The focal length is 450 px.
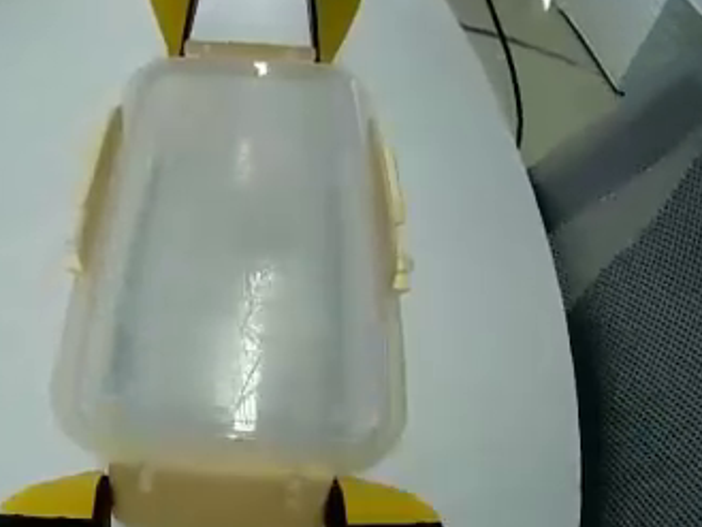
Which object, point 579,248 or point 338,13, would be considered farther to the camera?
point 579,248

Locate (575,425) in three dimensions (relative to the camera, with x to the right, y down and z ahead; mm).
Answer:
(141, 92, 236)

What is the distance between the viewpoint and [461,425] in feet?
0.718

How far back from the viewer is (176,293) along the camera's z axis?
161 mm

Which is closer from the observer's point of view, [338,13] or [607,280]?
[338,13]

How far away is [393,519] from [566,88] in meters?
2.407

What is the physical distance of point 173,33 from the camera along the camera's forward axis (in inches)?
6.79

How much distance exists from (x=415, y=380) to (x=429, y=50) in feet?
0.920

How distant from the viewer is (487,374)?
0.235 m

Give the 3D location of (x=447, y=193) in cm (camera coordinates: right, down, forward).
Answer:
(6.3, -4.4, 28.5)

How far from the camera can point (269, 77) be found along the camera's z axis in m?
0.195

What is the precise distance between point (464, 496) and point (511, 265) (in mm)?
138

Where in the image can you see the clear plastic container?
(240, 265)

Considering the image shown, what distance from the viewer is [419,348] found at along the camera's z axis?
0.231 metres

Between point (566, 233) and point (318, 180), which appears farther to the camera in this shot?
point (566, 233)

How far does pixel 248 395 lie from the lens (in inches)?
6.08

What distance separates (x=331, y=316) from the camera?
0.175 meters

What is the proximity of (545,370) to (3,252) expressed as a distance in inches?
12.51
